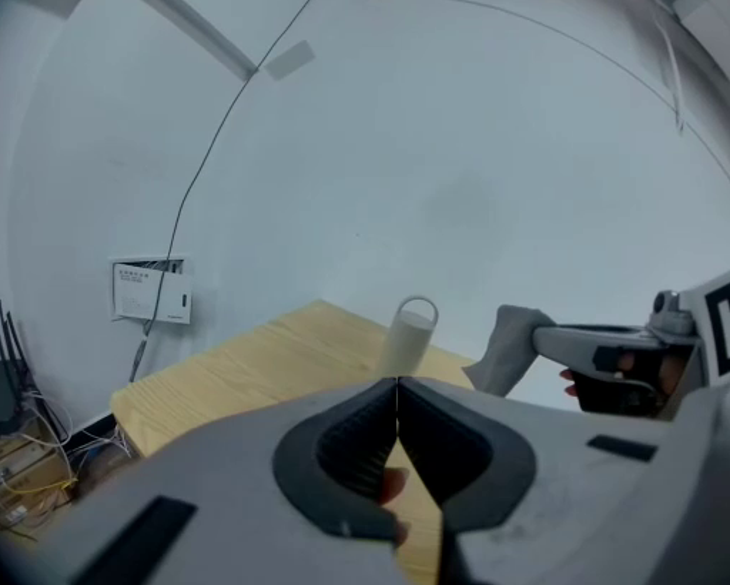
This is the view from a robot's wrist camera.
In the actual world, the spot at <495, 201> is how far from the spot at <255, 161> in centimetres? -> 87.0 centimetres.
What is the depth value of the spot at <391, 330> in centimetres? -> 28.4 centimetres.
What's the z-distance of the spot at <255, 161> from the camera in centimetres? -> 71.3 centimetres.
i need the depth for the spot at <419, 294>
Give it in centimetres. -> 64.1 centimetres.
Is the spot at <254, 116> farther from the camera than the spot at <533, 100>? -> Yep.
What distance separates the spot at <495, 201> from the camera in centimetres? -> 52.3 centimetres.
If I'm looking through this camera, how far away is the spot at <590, 234> in centimetres? -> 44.6 centimetres.
